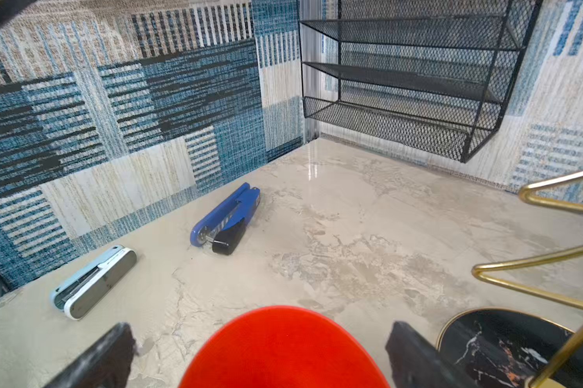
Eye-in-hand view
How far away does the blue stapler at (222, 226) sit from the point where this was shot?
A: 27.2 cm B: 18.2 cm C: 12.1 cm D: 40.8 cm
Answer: D
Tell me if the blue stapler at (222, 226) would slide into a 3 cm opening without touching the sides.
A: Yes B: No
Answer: B
